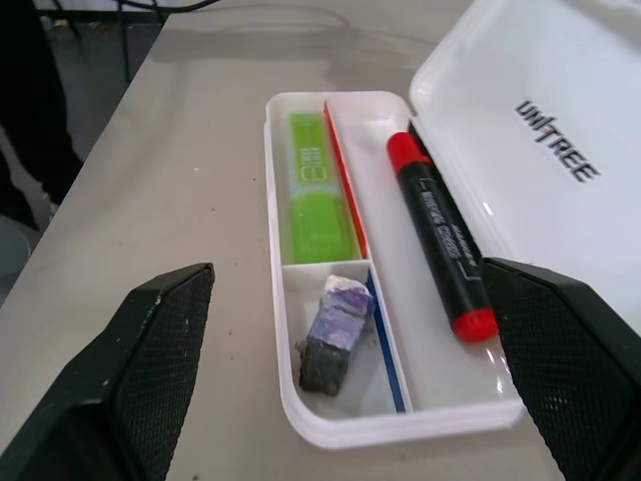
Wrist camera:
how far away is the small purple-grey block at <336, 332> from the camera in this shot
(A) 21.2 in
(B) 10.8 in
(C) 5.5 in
C
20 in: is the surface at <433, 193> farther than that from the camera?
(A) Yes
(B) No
B
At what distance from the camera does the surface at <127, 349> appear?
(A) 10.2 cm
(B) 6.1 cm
B
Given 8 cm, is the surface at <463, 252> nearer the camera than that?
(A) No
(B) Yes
A
